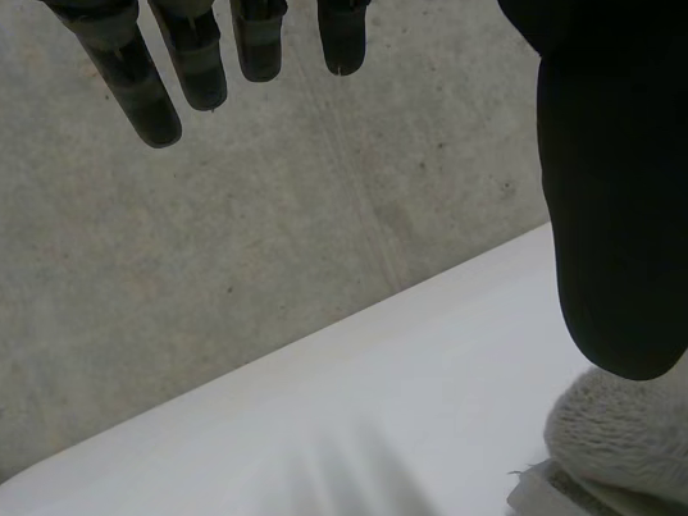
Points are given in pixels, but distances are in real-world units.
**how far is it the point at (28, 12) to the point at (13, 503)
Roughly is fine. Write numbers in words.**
Fifty-five centimetres

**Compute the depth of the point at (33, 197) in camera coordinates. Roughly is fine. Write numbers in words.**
Sixty-one centimetres

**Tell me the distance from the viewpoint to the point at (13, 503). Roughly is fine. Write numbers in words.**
Fifty-three centimetres

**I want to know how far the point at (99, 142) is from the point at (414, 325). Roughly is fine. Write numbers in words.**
Forty-four centimetres

